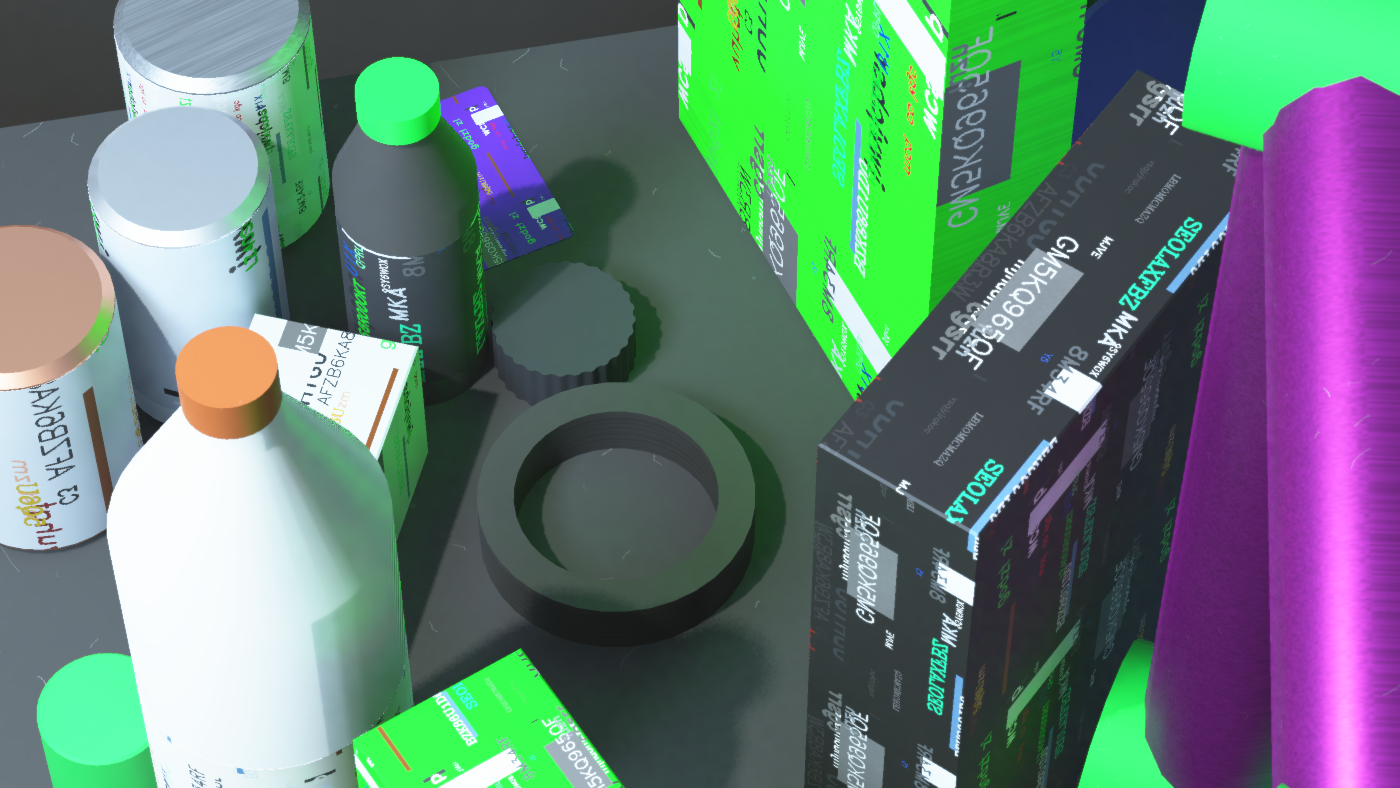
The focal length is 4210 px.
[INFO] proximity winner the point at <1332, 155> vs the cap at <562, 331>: The point at <1332, 155>.
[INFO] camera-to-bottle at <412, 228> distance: 5.0 ft.
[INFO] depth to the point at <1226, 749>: 4.3 ft.
